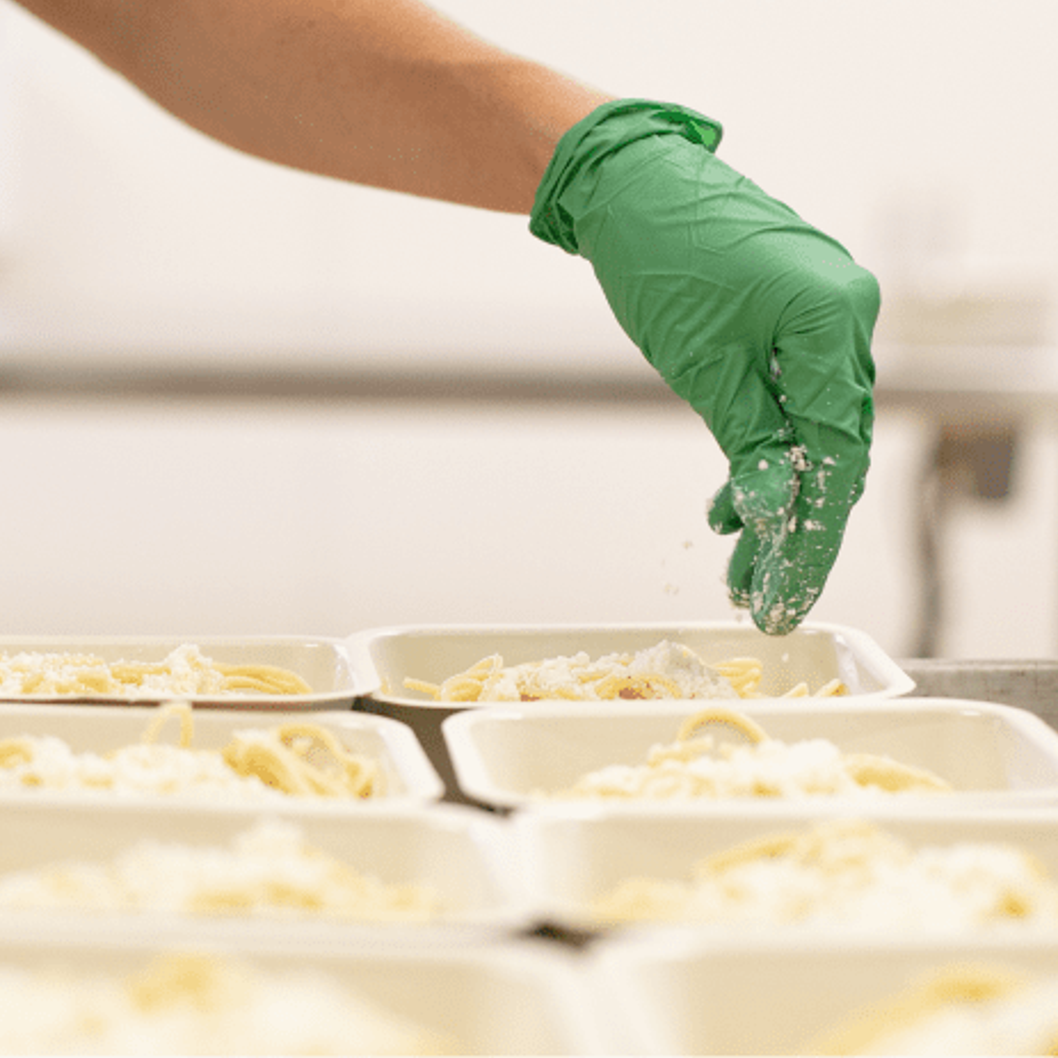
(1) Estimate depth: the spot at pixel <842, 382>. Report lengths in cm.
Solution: Approx. 91.6 cm.
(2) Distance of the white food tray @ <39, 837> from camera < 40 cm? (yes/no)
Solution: No.
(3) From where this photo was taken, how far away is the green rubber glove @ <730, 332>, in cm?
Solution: Approx. 93.9 cm.
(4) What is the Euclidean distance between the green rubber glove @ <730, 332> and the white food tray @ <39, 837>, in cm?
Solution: Approx. 33.8 cm.
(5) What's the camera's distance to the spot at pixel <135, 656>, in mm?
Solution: Approx. 946 mm.
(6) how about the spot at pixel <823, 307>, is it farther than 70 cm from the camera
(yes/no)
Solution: Yes.
